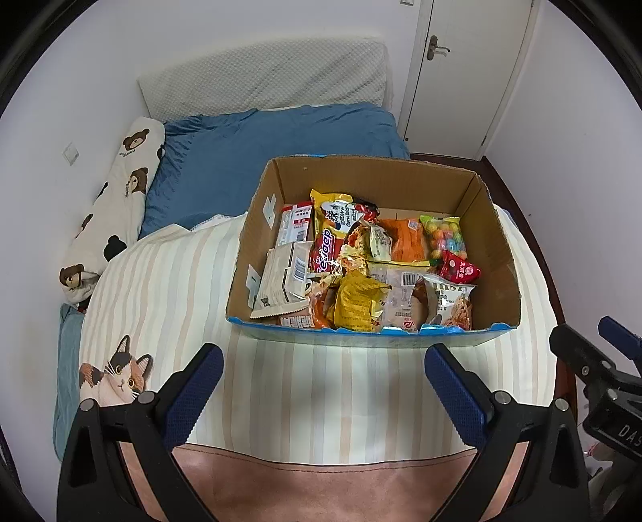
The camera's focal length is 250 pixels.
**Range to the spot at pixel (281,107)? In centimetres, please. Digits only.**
126.3

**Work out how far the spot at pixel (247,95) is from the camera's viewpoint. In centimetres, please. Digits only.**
115.7

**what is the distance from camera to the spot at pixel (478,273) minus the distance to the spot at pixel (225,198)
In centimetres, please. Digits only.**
-61.5

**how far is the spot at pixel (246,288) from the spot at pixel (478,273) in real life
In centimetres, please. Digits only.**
31.8

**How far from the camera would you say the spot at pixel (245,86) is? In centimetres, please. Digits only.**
110.3

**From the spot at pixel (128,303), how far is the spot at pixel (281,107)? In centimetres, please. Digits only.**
143.0

